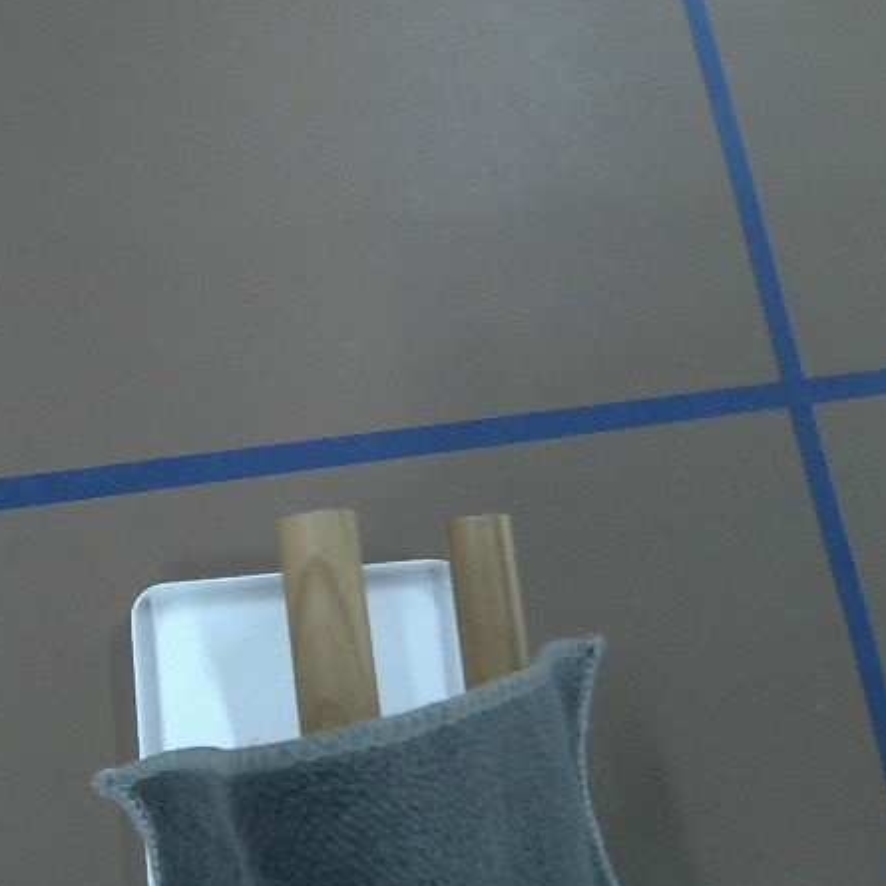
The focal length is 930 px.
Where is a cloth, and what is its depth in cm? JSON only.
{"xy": [437, 823], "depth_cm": 15.3}
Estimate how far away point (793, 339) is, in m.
0.358
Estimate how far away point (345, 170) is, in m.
0.334
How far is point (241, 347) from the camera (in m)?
0.314
